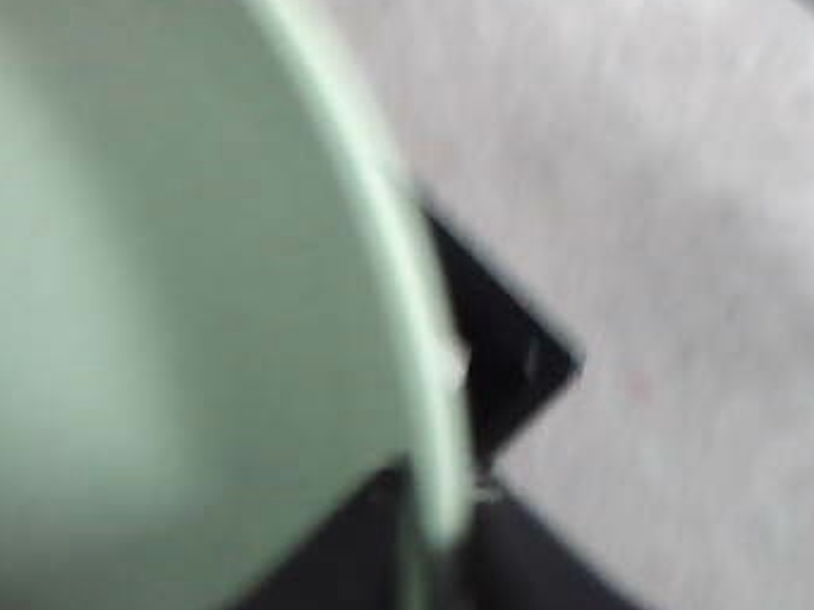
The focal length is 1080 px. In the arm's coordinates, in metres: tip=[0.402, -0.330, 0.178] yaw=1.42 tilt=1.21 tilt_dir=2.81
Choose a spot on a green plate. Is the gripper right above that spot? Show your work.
Green plate: at (49, 309)
Where the gripper would land: (431, 495)
Offset right in the image ~ -0.049 m
Offset up in the image ~ 0.044 m
Image right, in the arm's axes = (cos(yaw), sin(yaw)) = (cos(1.42), sin(1.42)) = (0.150, 0.989)
Image up, in the arm's axes = (-sin(yaw), cos(yaw)) = (-0.989, 0.150)
Move = offset right * image right + offset up * image up = -0.049 * (0.150, 0.989) + 0.044 * (-0.989, 0.150) = (-0.051, -0.042) m
Target = tip + move = (0.402, -0.330) + (-0.051, -0.042) = (0.351, -0.372) m
Length of the move = sqrt((-0.051)**2 + (-0.042)**2) = 0.066 m
Lined up (within 0.02 m)? 0.066 >= 0.02, so no
